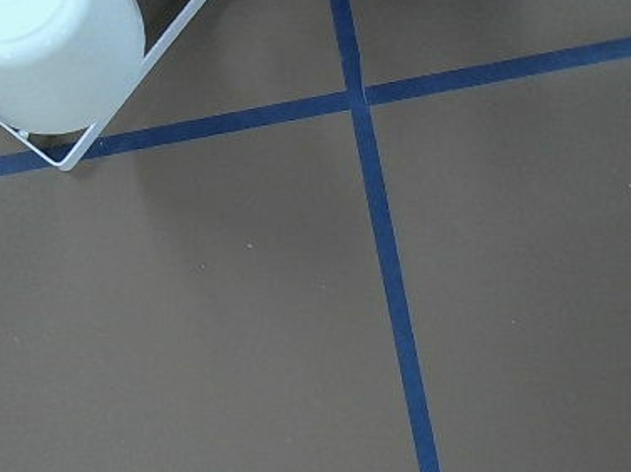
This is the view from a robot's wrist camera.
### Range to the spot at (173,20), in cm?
40.2 centimetres.

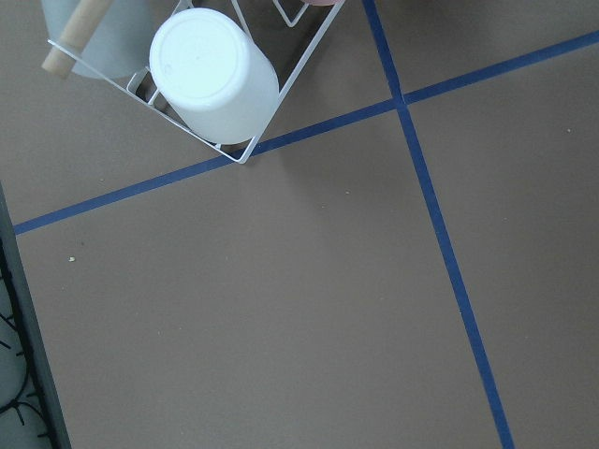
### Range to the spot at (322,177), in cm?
39.6 centimetres.

